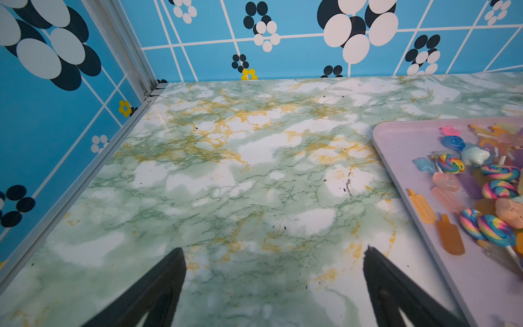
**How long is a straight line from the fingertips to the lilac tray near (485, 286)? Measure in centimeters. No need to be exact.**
19cm

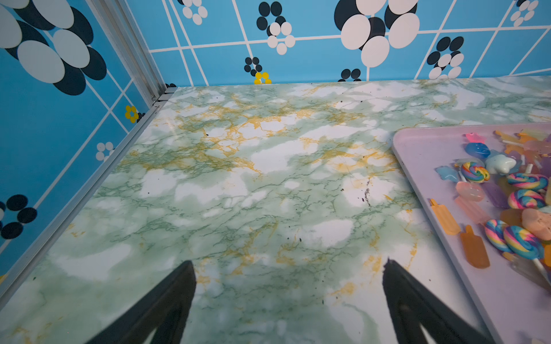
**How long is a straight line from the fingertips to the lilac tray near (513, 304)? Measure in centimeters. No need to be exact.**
19cm

